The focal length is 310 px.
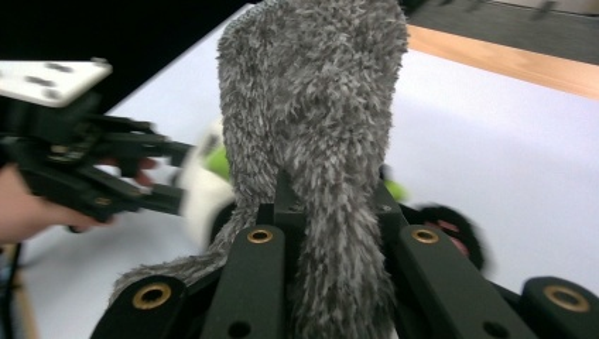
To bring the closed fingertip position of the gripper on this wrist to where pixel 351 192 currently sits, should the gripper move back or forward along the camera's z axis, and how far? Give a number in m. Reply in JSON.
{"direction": "back", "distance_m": 0.034}

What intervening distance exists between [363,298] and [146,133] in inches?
11.21

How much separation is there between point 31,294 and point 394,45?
0.440 m

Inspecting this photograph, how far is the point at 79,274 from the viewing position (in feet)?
1.091

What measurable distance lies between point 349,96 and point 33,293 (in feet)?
1.396

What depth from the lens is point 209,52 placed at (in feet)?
1.680

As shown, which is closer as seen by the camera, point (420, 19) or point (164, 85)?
point (164, 85)

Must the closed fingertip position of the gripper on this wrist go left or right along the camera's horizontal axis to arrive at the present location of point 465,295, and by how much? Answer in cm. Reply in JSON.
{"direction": "right", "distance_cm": 2.1}

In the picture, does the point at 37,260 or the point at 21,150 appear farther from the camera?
the point at 37,260

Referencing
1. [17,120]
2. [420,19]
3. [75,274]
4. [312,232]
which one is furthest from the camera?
[420,19]

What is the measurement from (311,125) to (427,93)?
289 mm

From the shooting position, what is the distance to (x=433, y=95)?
32.9cm

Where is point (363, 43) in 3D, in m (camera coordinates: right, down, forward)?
(0.019, -0.038, 0.092)

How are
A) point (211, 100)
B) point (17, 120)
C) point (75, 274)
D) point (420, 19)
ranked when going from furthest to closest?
point (420, 19), point (211, 100), point (75, 274), point (17, 120)

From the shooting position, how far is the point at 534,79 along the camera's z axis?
1.071 ft

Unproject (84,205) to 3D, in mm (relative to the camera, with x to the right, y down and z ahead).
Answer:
(-170, 29, 242)

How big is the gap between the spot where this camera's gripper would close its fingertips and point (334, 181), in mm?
34

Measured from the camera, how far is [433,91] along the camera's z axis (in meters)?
0.333

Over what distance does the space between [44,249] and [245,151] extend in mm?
400

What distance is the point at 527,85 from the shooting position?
30.4cm

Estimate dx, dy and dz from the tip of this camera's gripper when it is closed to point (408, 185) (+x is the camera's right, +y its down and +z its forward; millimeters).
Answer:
(92, 9, 168)

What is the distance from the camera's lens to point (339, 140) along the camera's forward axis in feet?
0.273

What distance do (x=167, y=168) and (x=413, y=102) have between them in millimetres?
304

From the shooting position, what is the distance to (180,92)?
47.1 cm

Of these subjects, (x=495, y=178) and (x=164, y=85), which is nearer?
(x=495, y=178)

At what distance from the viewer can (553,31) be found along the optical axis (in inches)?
46.63

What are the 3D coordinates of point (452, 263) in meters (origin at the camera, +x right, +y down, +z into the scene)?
(0.032, 0.019, 0.063)
